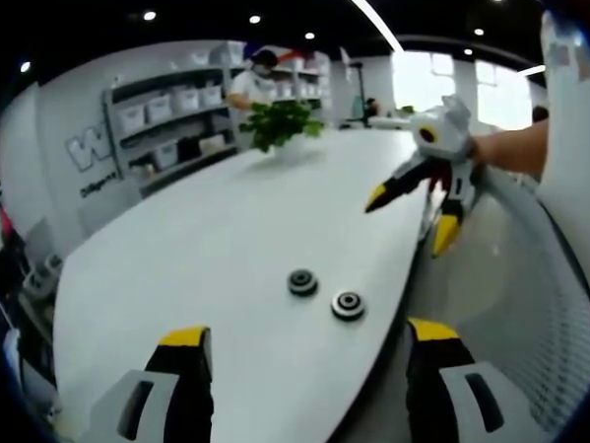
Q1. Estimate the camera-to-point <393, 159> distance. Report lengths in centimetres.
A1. Approximately 80.1 centimeters

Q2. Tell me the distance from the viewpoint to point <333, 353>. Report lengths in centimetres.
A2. Approximately 20.3 centimeters

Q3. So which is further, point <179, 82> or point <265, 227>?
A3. Point <179, 82>

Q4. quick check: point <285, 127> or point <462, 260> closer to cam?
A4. Point <462, 260>

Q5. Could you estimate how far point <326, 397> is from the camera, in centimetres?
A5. Approximately 15.9 centimeters

